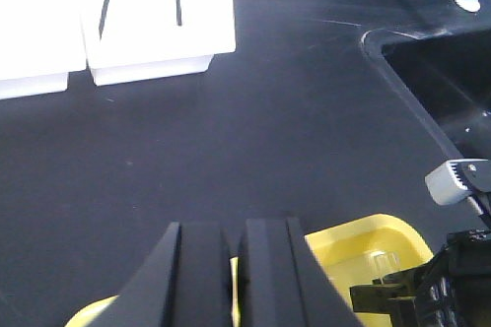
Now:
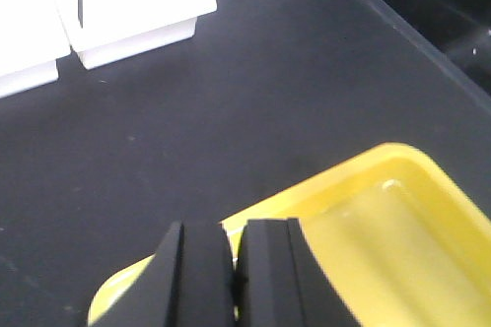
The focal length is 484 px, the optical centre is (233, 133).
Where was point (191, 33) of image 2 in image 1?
[205, 69]
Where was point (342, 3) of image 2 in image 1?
[354, 64]
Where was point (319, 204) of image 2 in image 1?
hidden
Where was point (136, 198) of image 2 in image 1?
[124, 226]
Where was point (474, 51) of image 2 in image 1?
[467, 129]
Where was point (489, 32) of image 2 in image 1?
[484, 113]
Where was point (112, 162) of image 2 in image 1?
[106, 184]
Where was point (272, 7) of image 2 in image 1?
[286, 56]
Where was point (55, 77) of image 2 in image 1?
[63, 88]
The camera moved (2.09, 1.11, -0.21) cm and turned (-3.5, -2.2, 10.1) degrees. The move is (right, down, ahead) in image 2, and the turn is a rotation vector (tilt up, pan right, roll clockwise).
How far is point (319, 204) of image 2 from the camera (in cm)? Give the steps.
Same point in image 1: hidden, so can't triangulate
Estimated depth ≈ 43.8 cm
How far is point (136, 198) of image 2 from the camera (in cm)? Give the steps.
Same point in image 1: (124, 226)
Lens distortion: small
With the camera's turn undone = (124, 226) rotated by (3.5, 2.2, -10.1) degrees = (159, 211)
Parallax in x = 159 − 136 = 23 px
Pixels from centre = 159 − 233 = -74 px
Depth = (focal length × move right − pixels from centre × move ahead) ÷ parallax = (484 × 2.09 − (-74) × (-0.21)) ÷ 23 = (1011.56 − 15.54) ÷ 23 = 996.02 ÷ 23 = 43.3 cm
